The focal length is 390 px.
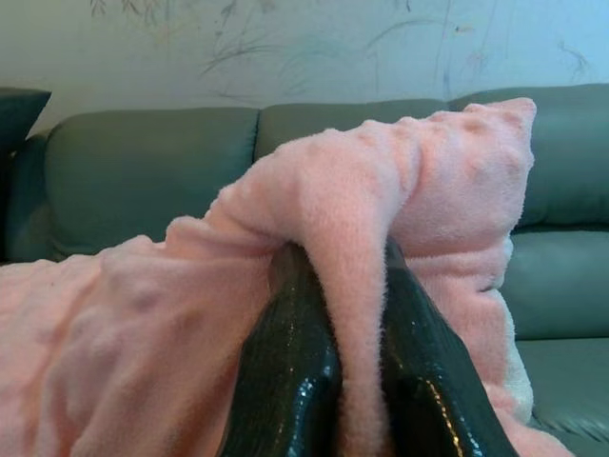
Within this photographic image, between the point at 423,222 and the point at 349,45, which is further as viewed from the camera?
the point at 349,45

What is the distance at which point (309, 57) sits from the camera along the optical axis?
3.481ft

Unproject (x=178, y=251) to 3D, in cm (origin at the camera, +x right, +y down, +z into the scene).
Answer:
(-4.0, 0.9, 12.2)

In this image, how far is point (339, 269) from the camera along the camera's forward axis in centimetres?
6.6

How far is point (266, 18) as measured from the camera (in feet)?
3.439

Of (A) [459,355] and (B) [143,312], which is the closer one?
(A) [459,355]

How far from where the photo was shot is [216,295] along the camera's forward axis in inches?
4.09

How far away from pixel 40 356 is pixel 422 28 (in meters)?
1.136

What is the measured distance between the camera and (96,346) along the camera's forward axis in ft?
0.341

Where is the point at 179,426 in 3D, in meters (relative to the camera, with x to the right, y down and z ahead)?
(-0.028, 0.046, 0.089)

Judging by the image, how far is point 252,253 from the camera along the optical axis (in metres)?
0.105

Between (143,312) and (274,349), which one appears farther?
(143,312)

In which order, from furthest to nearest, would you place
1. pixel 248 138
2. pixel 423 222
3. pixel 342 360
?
pixel 248 138
pixel 423 222
pixel 342 360

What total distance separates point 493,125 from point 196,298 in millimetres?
103

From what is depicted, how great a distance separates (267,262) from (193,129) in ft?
2.897

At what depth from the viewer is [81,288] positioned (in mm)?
143

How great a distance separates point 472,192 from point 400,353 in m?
0.064

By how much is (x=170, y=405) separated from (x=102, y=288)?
0.053 meters

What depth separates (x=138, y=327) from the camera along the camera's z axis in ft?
0.336

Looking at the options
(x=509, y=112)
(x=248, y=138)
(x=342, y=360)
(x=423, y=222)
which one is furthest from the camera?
(x=248, y=138)

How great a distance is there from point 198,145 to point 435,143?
84.9 centimetres

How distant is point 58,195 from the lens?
893 millimetres

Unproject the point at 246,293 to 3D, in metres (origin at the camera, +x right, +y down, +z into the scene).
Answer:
(-0.015, 0.018, 0.103)
